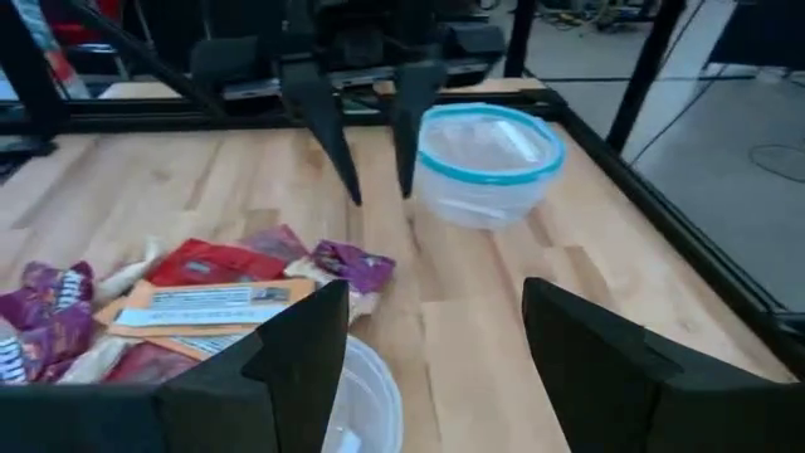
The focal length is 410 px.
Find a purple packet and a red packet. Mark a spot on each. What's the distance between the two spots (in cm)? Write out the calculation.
Purple packet: at (359, 266), depth: about 34.6 cm
Red packet: at (203, 263), depth: about 36.2 cm
Offset in the image plane: about 14.1 cm
Depth offset = 36.2 - 34.6 = 1.6 cm
Straight-line distance = sqrt(offset in the image plane^2 + depth offset^2) = sqrt(14.1^2 + 1.6^2) = 14.2 cm
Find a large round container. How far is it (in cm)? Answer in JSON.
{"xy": [491, 156], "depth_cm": 41.4}
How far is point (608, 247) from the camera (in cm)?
40.9
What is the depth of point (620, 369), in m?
0.067
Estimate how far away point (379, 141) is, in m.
0.567
